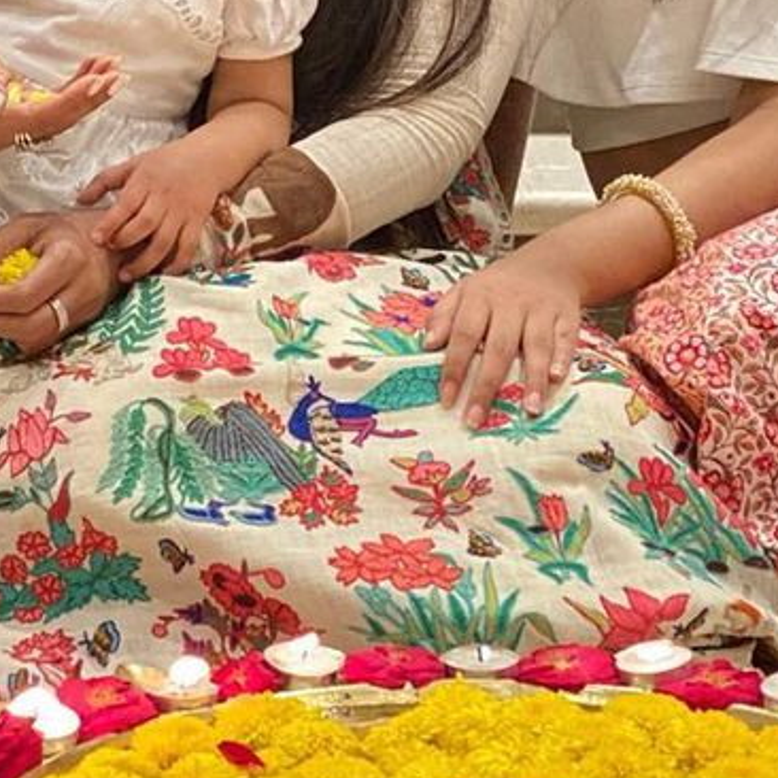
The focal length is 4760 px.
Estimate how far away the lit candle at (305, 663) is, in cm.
227.9
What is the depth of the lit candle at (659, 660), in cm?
228.1
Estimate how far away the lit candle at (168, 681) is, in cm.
223.5
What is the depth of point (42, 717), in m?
2.19
